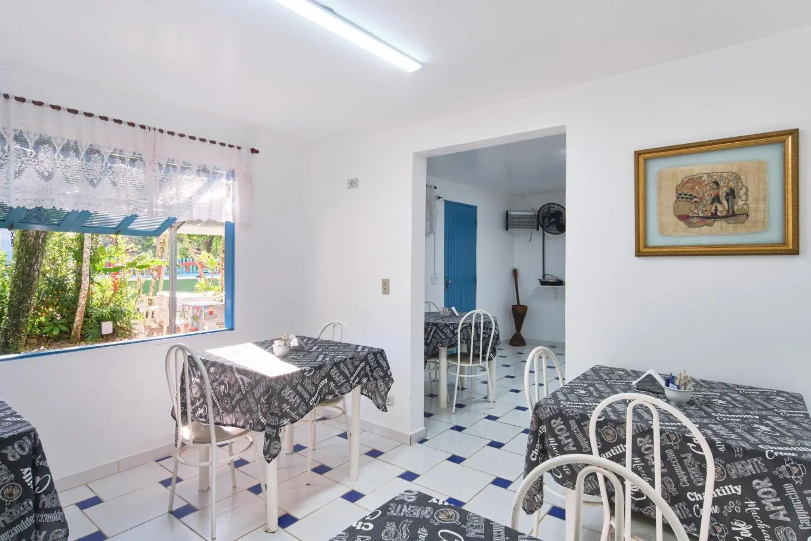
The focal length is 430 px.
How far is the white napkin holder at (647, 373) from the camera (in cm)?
190.3
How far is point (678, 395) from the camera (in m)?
1.698
